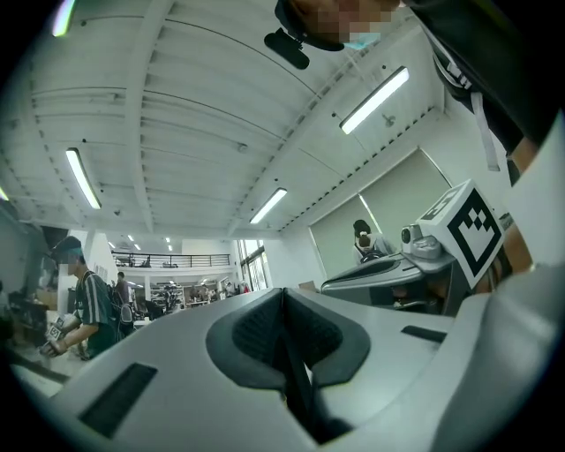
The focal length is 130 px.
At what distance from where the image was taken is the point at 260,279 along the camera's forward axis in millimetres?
5332

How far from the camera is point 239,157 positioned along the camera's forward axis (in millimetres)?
1971

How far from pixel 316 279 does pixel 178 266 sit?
17.130 ft

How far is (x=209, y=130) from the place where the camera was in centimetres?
142.3

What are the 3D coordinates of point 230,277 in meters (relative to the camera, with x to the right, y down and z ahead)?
(-2.236, 2.273, 5.285)

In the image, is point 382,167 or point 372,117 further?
point 382,167

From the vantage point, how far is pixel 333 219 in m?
3.817

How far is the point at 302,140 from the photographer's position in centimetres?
184.6

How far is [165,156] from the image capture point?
146.5 cm

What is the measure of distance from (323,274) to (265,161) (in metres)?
3.472

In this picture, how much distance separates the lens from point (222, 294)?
4.945m

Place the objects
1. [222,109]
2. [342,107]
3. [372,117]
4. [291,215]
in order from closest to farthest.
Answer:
[222,109], [342,107], [372,117], [291,215]

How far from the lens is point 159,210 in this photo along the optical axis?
7.593 ft

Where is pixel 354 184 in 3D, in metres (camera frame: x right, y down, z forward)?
(1.870, -1.046, 3.173)

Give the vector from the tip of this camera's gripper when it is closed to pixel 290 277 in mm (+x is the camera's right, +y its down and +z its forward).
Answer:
(281, 1895, 4588)

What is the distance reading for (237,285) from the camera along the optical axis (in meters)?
5.177

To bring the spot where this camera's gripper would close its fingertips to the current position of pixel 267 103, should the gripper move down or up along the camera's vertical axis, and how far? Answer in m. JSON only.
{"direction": "up", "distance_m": 1.601}

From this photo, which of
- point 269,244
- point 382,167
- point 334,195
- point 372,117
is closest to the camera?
point 372,117

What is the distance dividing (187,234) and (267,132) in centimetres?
323.0

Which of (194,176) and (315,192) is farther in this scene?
(315,192)

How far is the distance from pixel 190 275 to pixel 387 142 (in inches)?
300.85

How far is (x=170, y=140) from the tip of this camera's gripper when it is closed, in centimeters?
229.0

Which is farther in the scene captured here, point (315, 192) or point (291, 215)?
point (291, 215)

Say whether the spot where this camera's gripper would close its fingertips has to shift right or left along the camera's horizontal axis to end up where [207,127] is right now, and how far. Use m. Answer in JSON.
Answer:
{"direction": "left", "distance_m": 0.993}

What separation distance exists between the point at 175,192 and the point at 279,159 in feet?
6.707

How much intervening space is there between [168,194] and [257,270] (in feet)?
14.275

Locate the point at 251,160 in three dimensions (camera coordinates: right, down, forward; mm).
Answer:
(-538, -1093, 2091)
